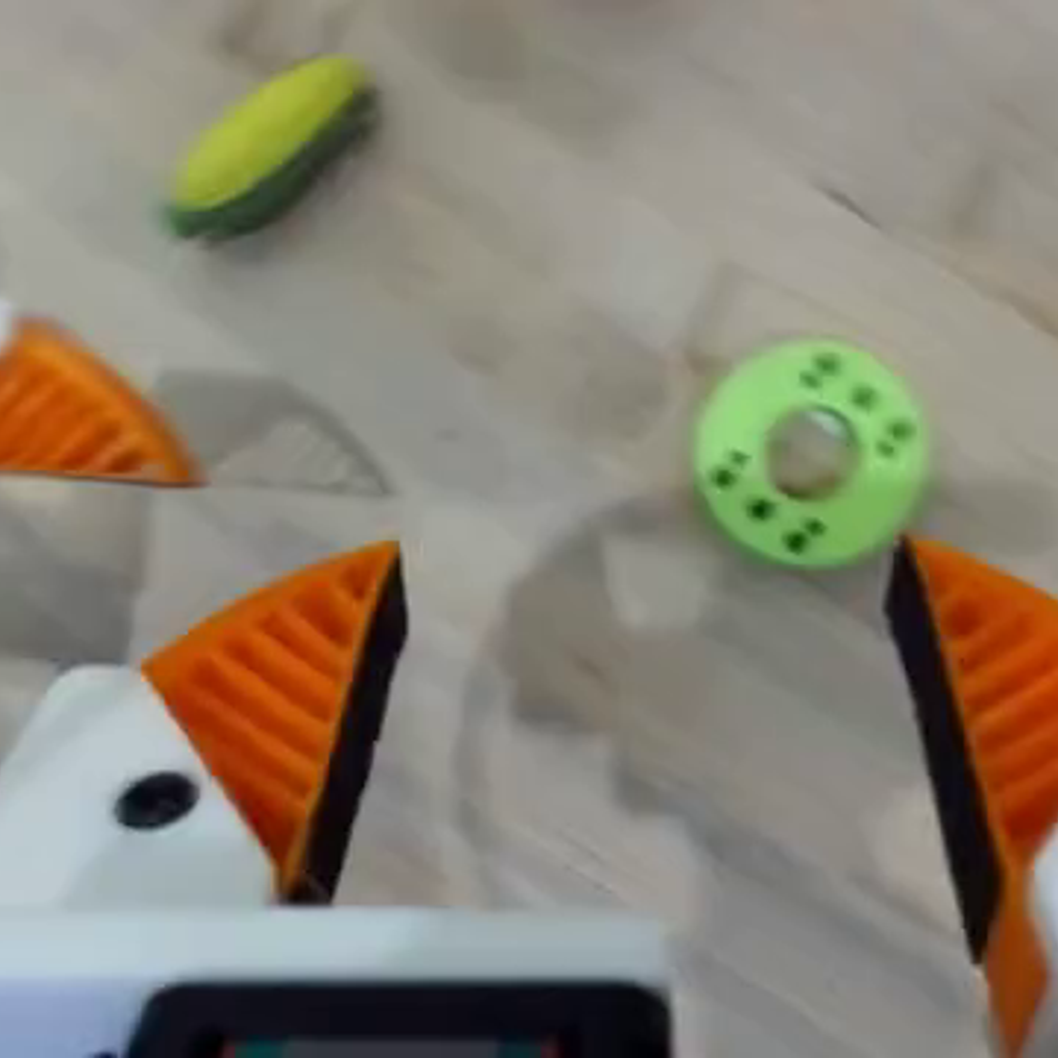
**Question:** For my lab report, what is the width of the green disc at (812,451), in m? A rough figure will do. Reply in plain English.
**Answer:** To fit around the green disc at (812,451), the fingers should spread 0.09 m.

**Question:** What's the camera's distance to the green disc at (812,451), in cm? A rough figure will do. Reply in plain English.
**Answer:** The z-distance from the camera to the green disc at (812,451) is 43 cm.

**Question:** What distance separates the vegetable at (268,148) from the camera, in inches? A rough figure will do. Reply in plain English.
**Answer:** The distance between the lens and the vegetable at (268,148) is 16 in.

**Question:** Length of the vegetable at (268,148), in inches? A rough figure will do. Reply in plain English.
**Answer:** Lengthwise, the vegetable at (268,148) comes in at around 4 in.

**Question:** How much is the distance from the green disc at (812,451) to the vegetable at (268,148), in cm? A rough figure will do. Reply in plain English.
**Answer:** Measured point to point, the green disc at (812,451) and the vegetable at (268,148) are 24 cm apart.

